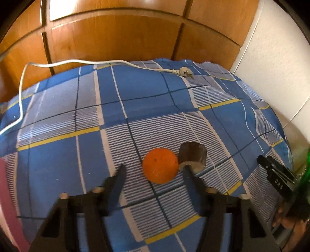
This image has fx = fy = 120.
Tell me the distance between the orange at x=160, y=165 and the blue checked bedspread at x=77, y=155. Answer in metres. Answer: 0.104
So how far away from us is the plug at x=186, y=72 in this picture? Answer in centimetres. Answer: 25.7
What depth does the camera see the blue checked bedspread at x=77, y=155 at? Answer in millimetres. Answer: 127
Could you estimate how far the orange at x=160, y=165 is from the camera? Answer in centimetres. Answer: 11.1
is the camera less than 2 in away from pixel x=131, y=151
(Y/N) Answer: N
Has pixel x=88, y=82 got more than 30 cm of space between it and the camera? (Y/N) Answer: N
